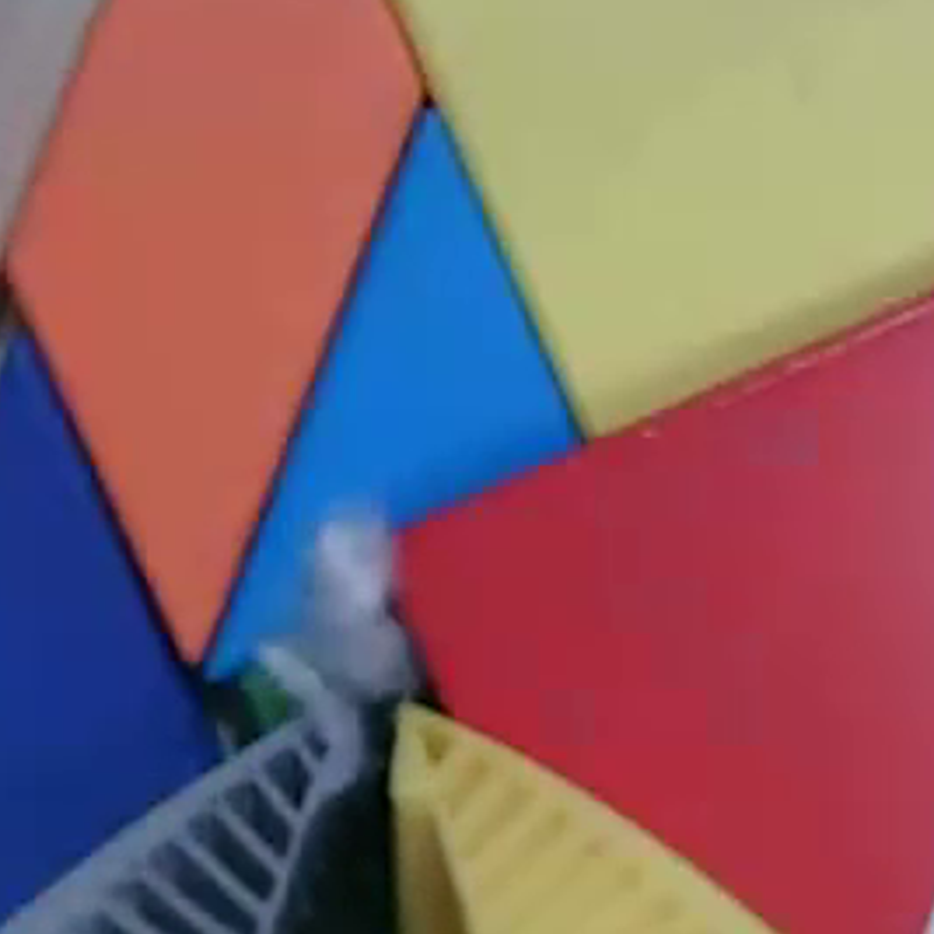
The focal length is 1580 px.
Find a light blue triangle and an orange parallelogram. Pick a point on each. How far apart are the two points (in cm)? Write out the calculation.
Light blue triangle: at (418, 400), depth ~ 12.2 cm
Orange parallelogram: at (208, 190), depth ~ 12.1 cm
Offset in the image plane ~ 2.3 cm
Depth offset = 12.2 - 12.1 = 0.1 cm
Total distance = sqrt(offset in the image plane**2 + depth offset**2) = sqrt(2.3**2 + 0.1**2) = 2.3 cm
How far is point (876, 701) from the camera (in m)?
0.121
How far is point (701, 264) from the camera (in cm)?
12.3
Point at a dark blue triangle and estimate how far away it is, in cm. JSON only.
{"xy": [12, 729], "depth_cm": 12.3}
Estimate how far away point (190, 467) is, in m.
0.122
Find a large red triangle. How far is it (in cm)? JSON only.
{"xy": [834, 610], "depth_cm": 12.0}
